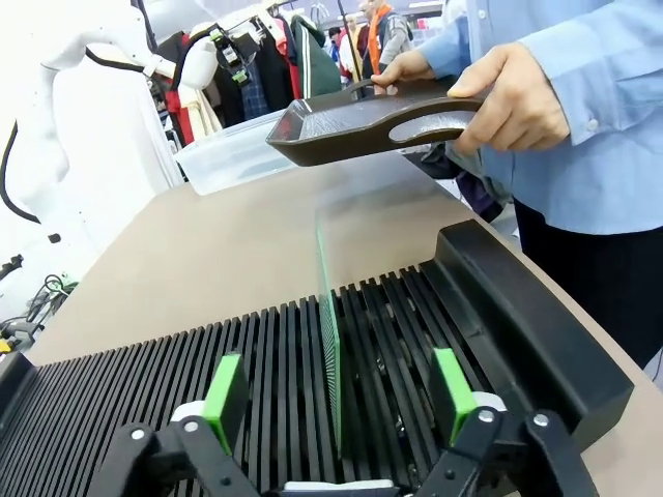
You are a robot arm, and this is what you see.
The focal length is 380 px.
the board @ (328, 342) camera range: 22.8 centimetres
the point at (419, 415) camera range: 16.8 centimetres
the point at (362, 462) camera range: 15.4 centimetres
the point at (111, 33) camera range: 67.2 centimetres
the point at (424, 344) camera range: 21.0 centimetres
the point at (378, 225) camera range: 40.2 centimetres
